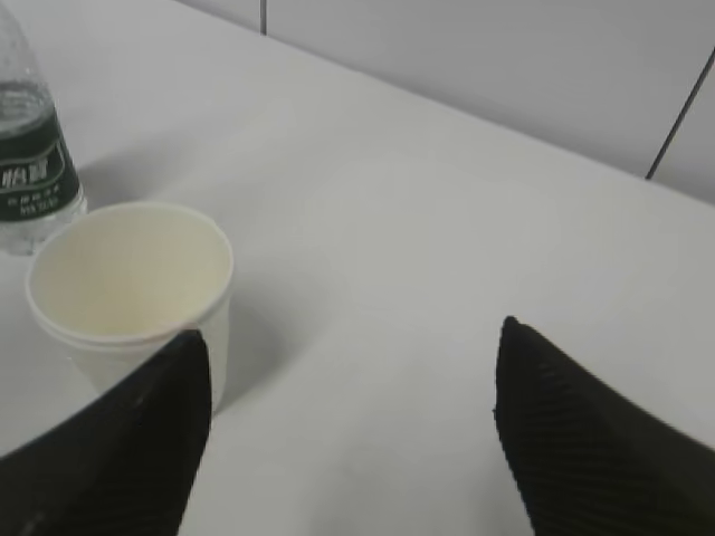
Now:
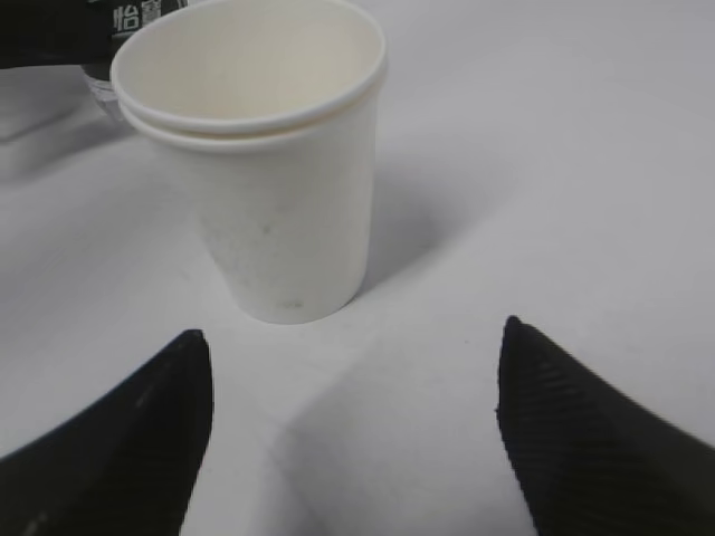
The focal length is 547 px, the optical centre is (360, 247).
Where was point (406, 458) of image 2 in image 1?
out of view
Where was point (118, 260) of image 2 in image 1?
[7, 379]
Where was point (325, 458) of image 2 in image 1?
out of view
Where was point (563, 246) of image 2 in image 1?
[380, 348]
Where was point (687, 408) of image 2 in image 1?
[450, 476]
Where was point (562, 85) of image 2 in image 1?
[389, 198]
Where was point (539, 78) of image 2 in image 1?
[372, 190]
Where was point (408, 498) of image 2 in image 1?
out of view
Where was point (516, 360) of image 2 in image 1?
on the gripper
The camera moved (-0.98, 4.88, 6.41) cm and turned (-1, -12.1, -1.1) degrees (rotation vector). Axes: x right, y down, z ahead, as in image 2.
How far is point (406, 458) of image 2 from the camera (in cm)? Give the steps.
Match in image 1: out of view, so can't triangulate
Depth by eye ≈ 15.8 cm
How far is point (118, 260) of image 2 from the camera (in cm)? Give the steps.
Match in image 1: (7, 379)
Lens distortion: small
With the camera's turn undone = (7, 379) rotated by (1, 12.1, 1.1) degrees = (152, 351)
Parallax in y = 351 - 260 = 91 px
Pixels from centre = 351 - 247 = 104 px
Depth = (focal length · move down - pixels from centre · move ahead) / parallax = (547 · 4.88 - 104 · 6.41) / 91 = (2669.36 - 666.64) / 91 = 2002.72 / 91 = 22.0 cm
